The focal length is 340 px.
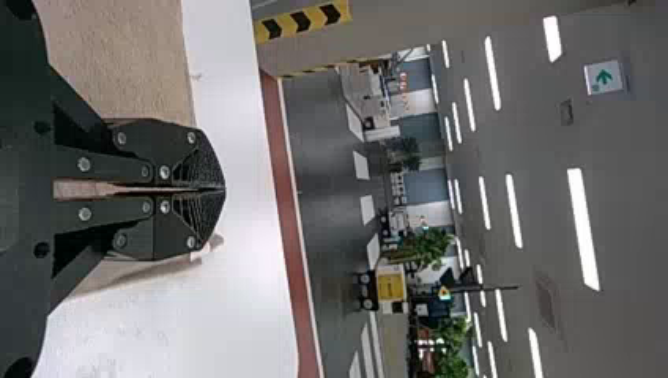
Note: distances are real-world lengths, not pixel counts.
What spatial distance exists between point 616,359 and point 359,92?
18.583ft

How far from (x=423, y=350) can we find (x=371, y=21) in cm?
1050.9

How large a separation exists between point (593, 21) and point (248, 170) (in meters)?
3.570

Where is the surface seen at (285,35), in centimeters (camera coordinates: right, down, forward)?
(-33.7, -96.6, 216.3)

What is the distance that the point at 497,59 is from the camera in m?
5.603

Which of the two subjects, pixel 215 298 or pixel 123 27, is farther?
pixel 215 298

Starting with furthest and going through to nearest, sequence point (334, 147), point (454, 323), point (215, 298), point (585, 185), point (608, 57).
point (454, 323), point (334, 147), point (585, 185), point (608, 57), point (215, 298)

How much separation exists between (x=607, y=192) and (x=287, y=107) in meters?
2.992

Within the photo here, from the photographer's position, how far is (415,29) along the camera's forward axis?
2342 mm

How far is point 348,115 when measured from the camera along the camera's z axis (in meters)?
6.931

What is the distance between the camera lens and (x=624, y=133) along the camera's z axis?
2.649 m

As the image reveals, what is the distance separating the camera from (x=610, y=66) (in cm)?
252.7

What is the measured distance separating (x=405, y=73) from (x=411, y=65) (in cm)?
30.1

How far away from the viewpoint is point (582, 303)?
3804 millimetres

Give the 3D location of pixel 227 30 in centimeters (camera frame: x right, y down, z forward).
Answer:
(-14.5, -20.4, 44.2)

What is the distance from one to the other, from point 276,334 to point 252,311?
74 millimetres

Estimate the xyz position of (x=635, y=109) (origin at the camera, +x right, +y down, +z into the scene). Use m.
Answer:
(2.179, -0.574, 2.491)

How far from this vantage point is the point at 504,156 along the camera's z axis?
5.961 meters

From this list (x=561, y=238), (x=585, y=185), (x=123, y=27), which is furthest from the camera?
(x=561, y=238)

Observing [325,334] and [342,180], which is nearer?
[325,334]

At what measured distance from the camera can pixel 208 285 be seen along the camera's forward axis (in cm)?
33.7

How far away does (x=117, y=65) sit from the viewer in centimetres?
25.7

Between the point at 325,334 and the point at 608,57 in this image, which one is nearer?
the point at 608,57
